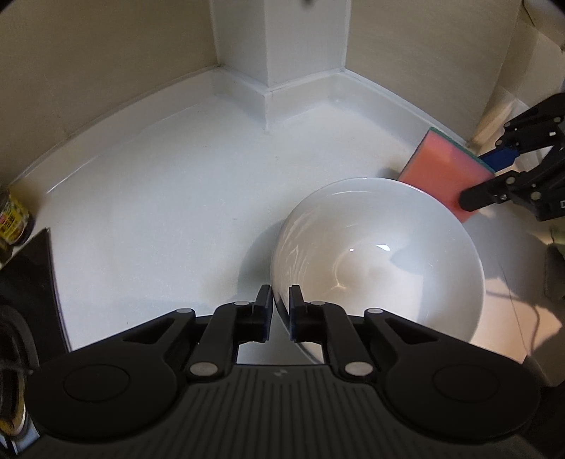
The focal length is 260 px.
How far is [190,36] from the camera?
0.31 m

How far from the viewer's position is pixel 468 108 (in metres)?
0.24

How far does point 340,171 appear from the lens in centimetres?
30.9

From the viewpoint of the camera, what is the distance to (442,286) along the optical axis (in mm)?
176

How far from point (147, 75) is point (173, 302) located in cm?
33.4

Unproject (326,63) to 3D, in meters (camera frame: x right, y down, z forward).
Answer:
(0.062, -0.248, 0.338)

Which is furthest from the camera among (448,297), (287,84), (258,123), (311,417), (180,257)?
(258,123)

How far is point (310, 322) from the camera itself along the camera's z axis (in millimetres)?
98

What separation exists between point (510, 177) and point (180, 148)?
371 mm

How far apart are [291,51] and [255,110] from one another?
102 millimetres

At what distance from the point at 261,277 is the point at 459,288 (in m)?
0.17

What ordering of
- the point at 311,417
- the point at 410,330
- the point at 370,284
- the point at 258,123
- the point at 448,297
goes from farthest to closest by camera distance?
the point at 258,123
the point at 370,284
the point at 448,297
the point at 410,330
the point at 311,417

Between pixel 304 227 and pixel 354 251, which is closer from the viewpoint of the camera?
pixel 304 227

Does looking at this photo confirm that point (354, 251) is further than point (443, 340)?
Yes

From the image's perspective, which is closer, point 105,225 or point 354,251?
point 354,251

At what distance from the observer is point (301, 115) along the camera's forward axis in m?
0.38

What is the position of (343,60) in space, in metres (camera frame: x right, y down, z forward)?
(0.092, -0.265, 0.349)

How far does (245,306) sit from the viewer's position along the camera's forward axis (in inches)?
4.05

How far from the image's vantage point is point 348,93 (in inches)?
14.64

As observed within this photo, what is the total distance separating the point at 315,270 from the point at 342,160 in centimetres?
17.7

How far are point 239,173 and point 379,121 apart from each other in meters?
0.22

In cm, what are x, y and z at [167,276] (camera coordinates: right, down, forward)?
(-11.1, 4.4, 23.4)

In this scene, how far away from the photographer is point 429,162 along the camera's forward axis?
17.7 cm
